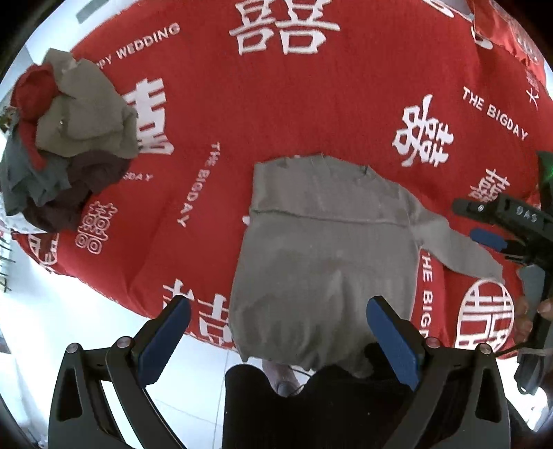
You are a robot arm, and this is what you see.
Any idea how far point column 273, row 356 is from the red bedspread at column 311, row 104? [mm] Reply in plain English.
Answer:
Around 587 mm.
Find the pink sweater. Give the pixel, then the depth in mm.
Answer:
I can't see the pink sweater here.
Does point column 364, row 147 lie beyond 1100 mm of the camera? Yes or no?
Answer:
no
